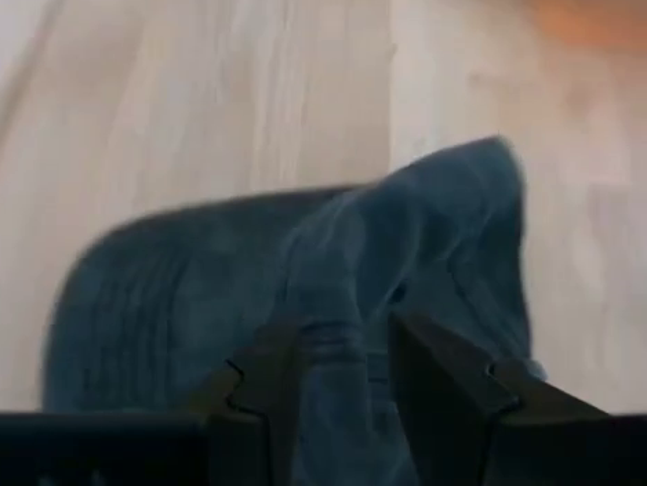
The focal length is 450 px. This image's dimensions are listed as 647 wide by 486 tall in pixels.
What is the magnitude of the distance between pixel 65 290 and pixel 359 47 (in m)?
0.202

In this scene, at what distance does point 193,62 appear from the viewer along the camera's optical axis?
0.239 meters

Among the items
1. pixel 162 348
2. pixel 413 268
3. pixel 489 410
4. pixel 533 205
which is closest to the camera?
pixel 489 410

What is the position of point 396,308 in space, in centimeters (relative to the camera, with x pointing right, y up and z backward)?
(3.2, -2.9, -19.9)

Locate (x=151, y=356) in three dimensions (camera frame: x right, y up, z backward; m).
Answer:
(-0.069, -0.045, -0.175)

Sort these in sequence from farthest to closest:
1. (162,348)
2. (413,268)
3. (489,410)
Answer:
(413,268) > (162,348) > (489,410)

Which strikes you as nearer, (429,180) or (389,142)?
(429,180)

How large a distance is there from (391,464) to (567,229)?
149 mm

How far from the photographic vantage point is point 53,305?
0.178 metres

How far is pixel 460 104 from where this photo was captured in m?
0.258

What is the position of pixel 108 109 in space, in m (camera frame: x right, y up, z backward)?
(-0.108, 0.067, -0.219)

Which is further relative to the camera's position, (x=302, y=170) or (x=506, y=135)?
(x=506, y=135)

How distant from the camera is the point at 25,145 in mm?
204

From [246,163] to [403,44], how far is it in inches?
4.97

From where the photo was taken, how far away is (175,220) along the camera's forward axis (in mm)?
201

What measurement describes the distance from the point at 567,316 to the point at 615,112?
14.0cm

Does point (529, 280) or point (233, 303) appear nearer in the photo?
point (233, 303)

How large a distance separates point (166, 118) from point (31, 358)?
12.6cm

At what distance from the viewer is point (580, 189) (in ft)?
0.811

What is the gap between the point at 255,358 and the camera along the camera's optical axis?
7.6cm

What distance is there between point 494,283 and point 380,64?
0.456 feet

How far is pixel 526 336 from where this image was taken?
205mm

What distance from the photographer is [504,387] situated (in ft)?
0.221
